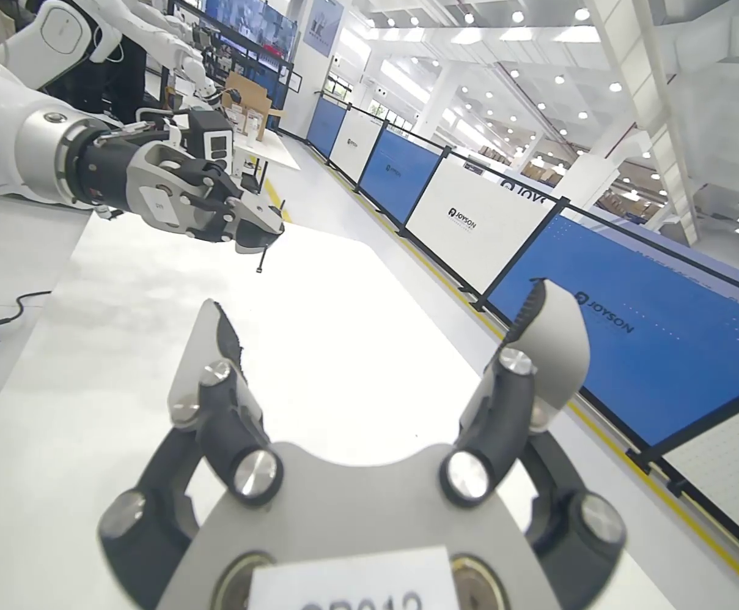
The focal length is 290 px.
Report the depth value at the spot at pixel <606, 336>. about 1.88 m
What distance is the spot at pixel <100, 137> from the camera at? about 0.20 m
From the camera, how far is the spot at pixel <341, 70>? about 5.04 m
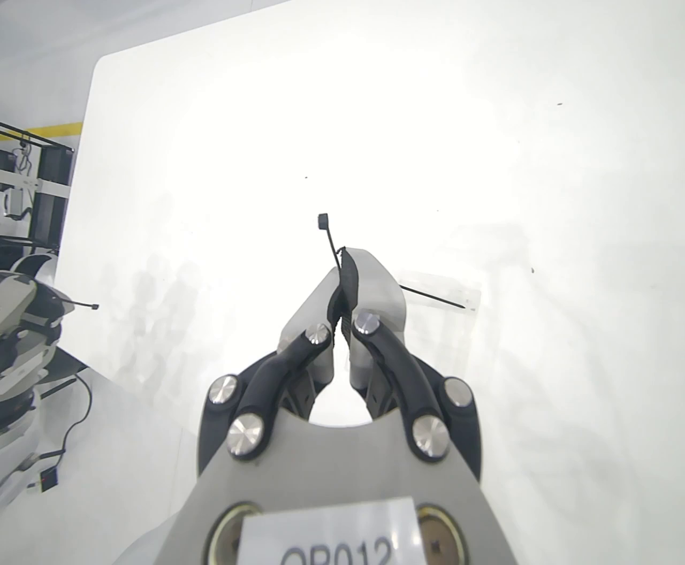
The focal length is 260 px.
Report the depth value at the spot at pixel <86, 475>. about 1.72 m
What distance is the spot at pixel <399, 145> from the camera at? about 0.24 m
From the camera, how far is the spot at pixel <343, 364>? about 0.26 m
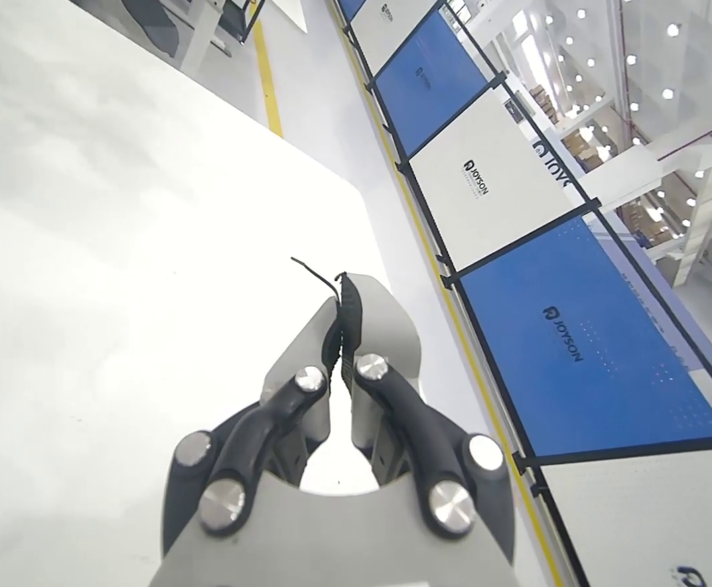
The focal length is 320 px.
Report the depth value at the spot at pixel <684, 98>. about 4.13 m
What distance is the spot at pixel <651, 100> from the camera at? about 4.49 m
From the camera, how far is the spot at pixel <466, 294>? about 2.53 m
